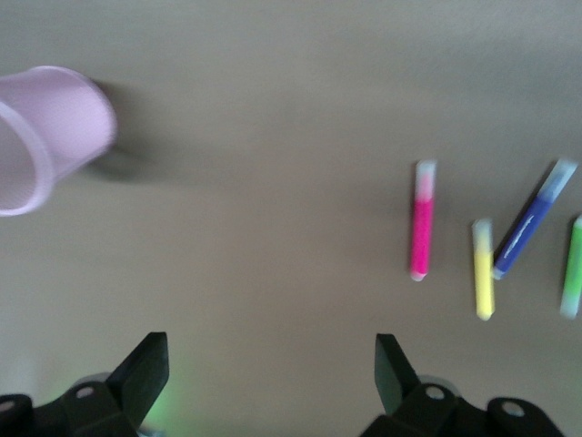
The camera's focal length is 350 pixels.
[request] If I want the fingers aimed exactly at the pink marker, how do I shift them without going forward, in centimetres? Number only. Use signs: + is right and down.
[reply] 13.5, -3.6
